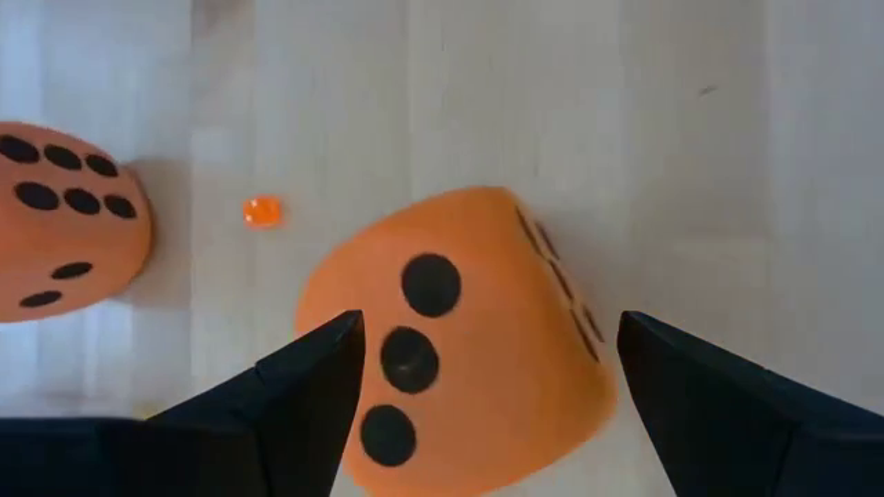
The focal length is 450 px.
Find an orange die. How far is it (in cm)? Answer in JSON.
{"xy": [75, 211], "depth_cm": 20.5}
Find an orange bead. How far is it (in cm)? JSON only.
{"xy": [263, 209], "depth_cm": 23.3}
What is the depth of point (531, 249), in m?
0.122
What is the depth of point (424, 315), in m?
0.117
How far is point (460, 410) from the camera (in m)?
0.113
